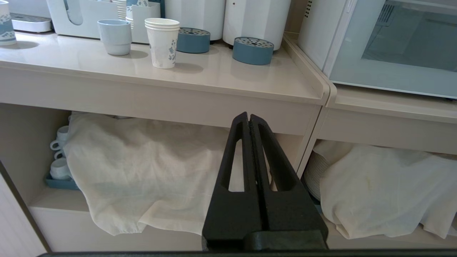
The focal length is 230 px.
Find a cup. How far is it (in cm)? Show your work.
Pixel: (115, 29)
Edges: (113, 19), (117, 55)
Apparent size = sqrt((117 - 113)^2 + (55 - 19)^2) = 36 px
Actual size ≈ 9.2 cm
Depth = focal length * actual size / apparent size = 230 * 9.2 / 36 = 58.8 cm
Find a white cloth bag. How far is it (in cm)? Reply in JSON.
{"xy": [145, 161], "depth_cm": 76.0}
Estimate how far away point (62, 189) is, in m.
0.812
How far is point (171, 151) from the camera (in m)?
0.753
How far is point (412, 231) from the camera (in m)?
0.842
